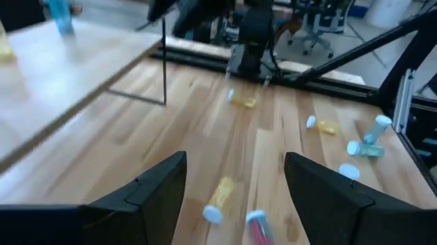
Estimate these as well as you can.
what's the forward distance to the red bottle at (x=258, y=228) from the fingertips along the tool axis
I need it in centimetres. 11.9
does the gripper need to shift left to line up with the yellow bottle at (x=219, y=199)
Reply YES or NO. YES
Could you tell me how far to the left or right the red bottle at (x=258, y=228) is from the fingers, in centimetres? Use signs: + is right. +3.8
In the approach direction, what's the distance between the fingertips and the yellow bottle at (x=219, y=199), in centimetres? 16.6
